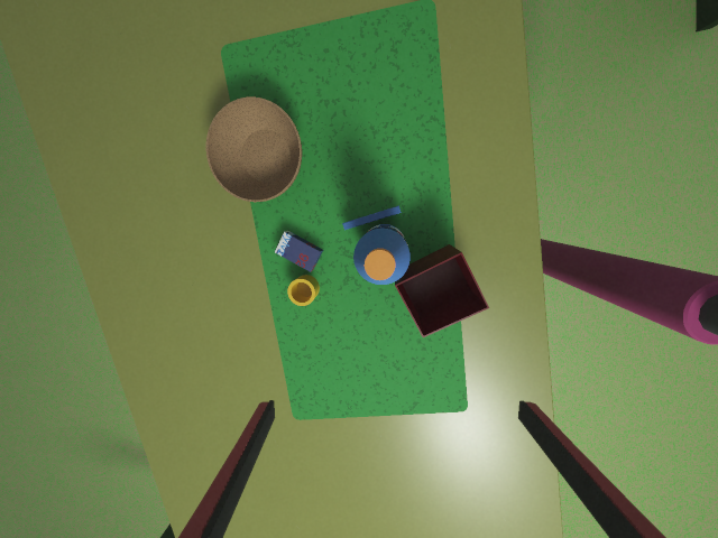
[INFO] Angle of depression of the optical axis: 77 degrees
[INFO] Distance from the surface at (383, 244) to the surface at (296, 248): 0.171 m
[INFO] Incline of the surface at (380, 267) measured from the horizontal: 0 degrees
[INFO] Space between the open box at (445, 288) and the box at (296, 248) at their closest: 0.110 m
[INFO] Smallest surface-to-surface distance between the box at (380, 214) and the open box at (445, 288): 0.072 m
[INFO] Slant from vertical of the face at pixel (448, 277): 90 degrees
